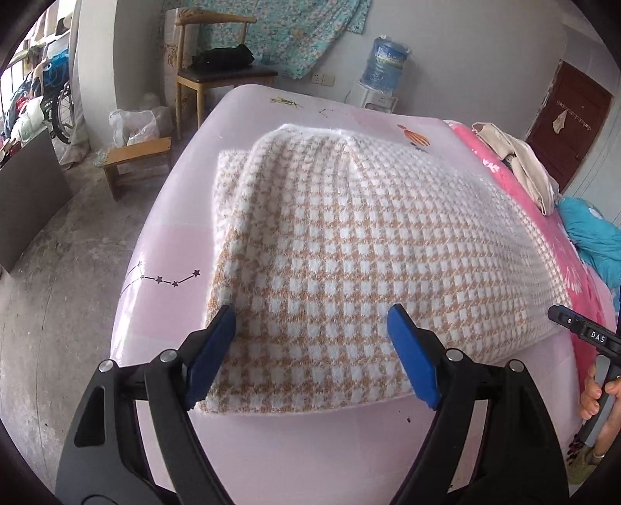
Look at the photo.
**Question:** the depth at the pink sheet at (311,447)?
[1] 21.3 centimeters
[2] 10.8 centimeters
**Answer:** 2

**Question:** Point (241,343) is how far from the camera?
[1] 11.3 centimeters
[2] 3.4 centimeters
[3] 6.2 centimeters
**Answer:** 1

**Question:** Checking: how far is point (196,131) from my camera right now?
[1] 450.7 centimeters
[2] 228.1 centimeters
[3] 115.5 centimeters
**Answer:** 3

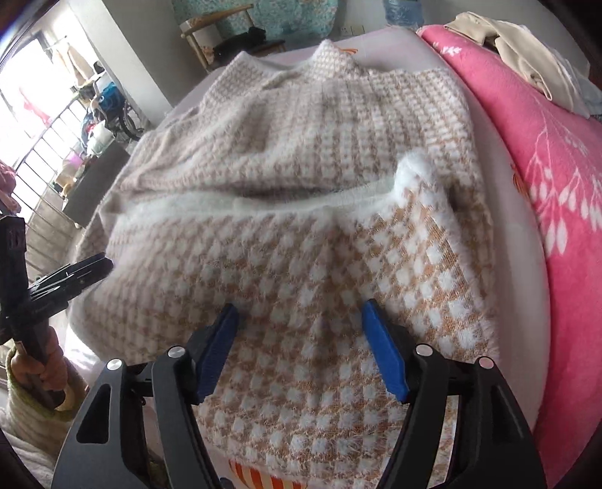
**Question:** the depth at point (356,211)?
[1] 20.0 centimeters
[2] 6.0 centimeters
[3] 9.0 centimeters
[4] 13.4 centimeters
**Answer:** 4

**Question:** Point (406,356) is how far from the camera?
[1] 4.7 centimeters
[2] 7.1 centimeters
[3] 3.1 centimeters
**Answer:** 2

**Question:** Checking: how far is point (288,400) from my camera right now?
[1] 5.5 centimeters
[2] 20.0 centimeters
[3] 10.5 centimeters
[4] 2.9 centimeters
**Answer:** 3

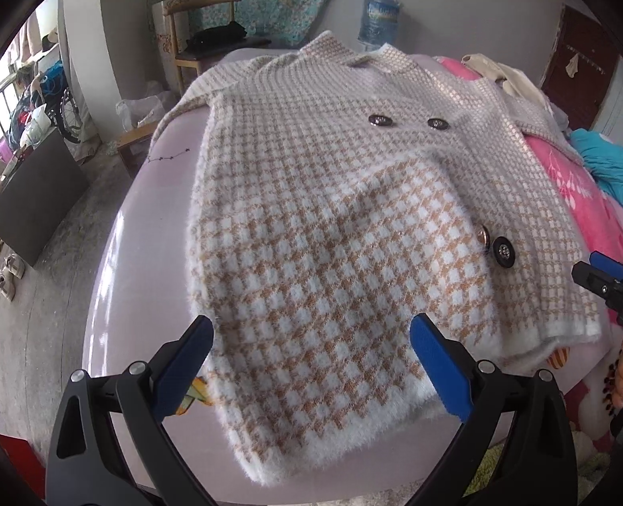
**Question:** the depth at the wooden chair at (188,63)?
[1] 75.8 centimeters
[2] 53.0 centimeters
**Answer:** 1

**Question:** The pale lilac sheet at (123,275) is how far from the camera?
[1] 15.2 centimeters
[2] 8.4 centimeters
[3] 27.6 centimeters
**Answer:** 1

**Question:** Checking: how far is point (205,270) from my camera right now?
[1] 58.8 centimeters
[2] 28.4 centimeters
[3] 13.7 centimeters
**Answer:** 3

